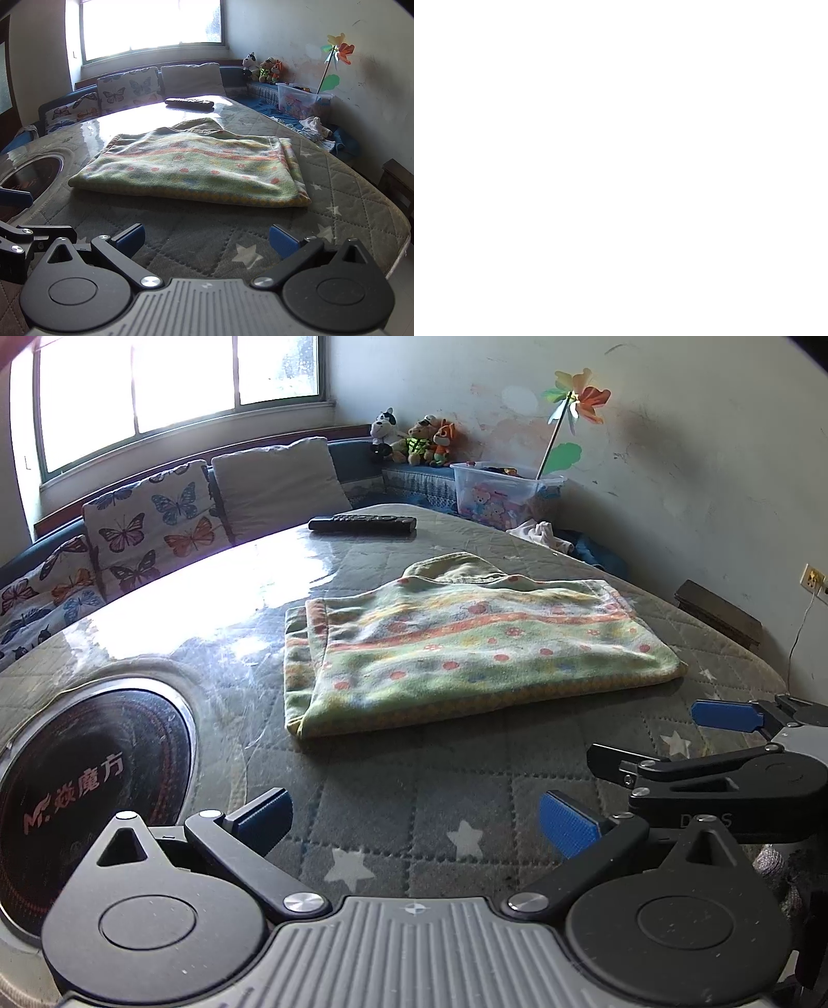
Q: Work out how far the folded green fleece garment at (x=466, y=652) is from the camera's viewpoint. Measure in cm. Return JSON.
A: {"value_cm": 26.8}
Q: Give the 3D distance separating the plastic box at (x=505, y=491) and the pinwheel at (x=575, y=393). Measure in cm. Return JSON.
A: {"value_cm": 53.0}
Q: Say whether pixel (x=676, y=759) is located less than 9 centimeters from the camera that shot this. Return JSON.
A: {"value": false}
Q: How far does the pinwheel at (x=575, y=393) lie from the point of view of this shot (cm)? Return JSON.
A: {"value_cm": 101.1}
